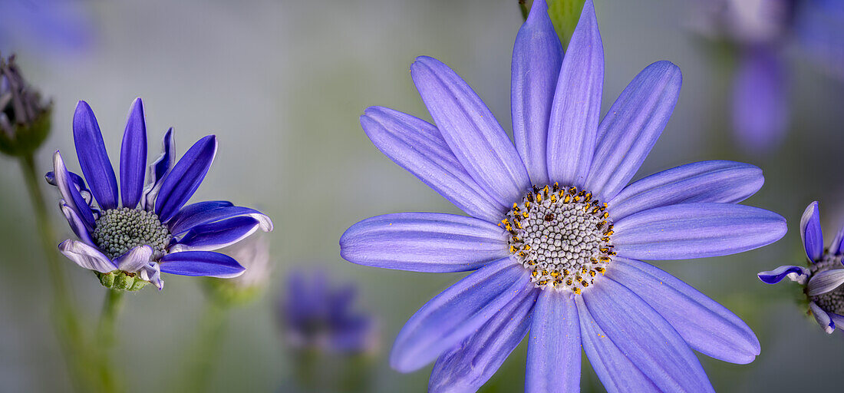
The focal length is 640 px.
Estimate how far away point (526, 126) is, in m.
0.07
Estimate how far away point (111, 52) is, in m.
0.10
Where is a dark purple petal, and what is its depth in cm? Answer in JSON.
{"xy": [697, 232], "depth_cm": 7.2}
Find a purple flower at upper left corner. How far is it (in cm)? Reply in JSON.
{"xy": [145, 208], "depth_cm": 7.6}
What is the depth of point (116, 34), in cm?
9.7
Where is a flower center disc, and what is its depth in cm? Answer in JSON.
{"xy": [560, 236], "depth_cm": 7.6}
